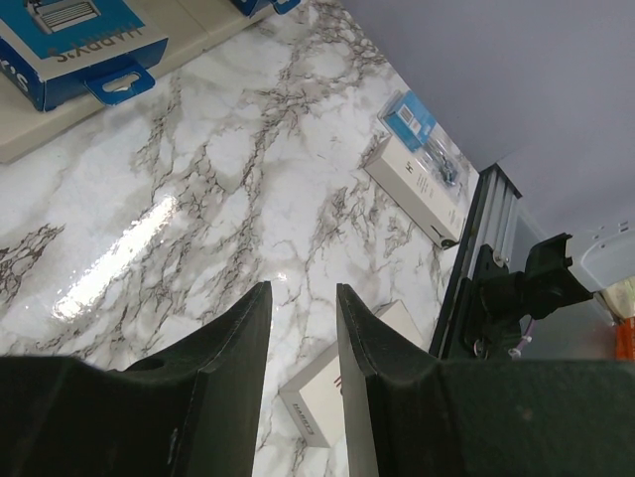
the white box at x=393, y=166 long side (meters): 0.17
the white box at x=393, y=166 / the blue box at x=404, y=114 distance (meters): 0.13
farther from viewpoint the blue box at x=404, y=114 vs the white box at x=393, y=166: blue box
